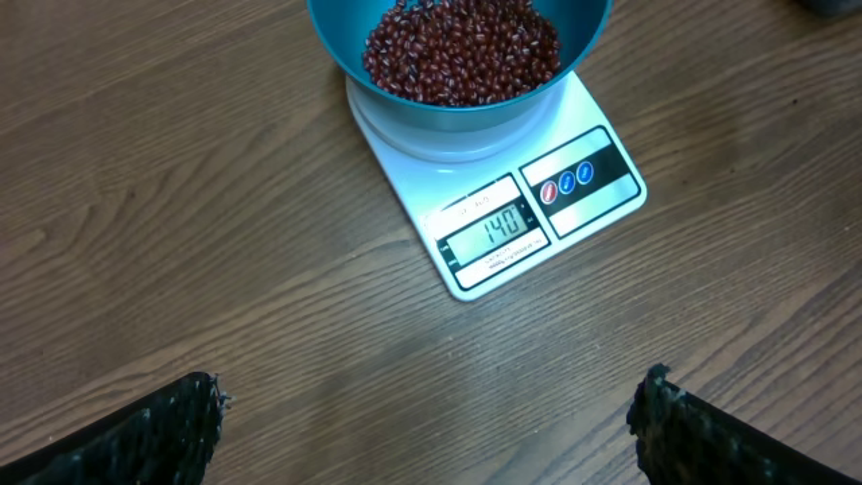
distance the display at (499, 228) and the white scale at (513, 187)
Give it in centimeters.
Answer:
Somewhere around 2.9 cm.
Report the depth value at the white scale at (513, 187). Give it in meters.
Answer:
About 0.295 m.
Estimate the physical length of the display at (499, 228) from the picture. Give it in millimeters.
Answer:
Looks like 51 mm.
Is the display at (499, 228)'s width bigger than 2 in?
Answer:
No.
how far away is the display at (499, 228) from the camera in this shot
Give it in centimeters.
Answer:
Maybe 29.2 cm.
